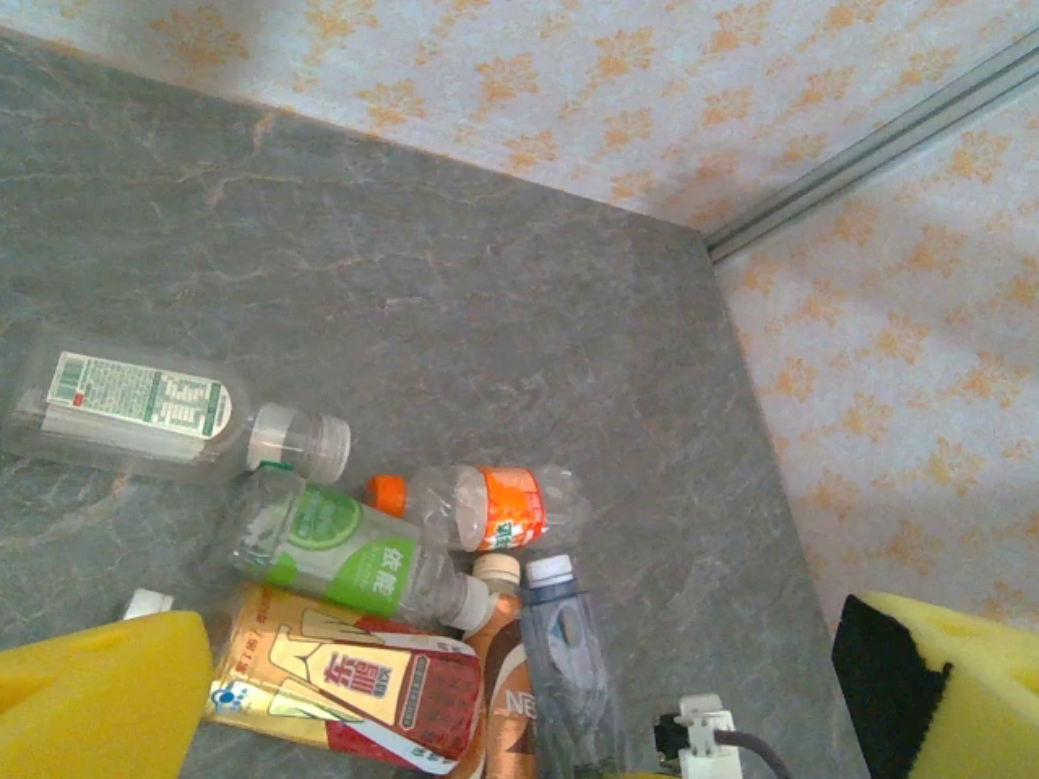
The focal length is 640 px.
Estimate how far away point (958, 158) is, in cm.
63.7
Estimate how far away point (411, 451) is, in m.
0.451
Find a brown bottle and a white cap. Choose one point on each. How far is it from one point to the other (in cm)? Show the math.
Brown bottle: at (499, 753), depth ≈ 34.9 cm
White cap: at (546, 572), depth ≈ 45.0 cm
Difference in the image plane ≈ 7.9 cm
Depth difference = 45.0 − 34.9 = 10.1 cm
Total distance = √(difference in the image plane² + depth difference²) = √(7.9² + 10.1²) = 12.8 cm
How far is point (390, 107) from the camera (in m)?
0.511
